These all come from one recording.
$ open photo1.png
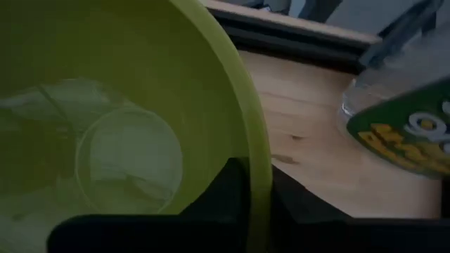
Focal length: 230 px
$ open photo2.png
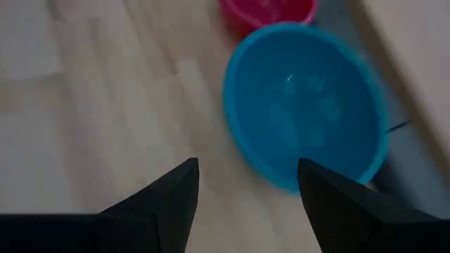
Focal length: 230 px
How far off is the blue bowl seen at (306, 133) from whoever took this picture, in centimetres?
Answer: 25
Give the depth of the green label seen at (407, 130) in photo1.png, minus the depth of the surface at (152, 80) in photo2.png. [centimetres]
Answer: -9
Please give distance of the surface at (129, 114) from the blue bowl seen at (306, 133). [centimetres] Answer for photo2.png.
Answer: 18
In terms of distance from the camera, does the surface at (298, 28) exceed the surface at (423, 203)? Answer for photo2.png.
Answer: No.
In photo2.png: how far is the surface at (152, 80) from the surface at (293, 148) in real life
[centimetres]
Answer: 16
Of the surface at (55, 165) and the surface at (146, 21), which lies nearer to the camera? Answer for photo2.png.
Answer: surface at (55, 165)
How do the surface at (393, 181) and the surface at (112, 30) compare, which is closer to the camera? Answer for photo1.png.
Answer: surface at (112, 30)
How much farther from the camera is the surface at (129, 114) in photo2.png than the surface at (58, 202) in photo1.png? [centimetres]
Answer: 6
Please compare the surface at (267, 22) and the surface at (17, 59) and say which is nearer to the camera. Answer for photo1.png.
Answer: surface at (17, 59)
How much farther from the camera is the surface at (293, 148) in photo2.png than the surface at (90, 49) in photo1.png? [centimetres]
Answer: 11
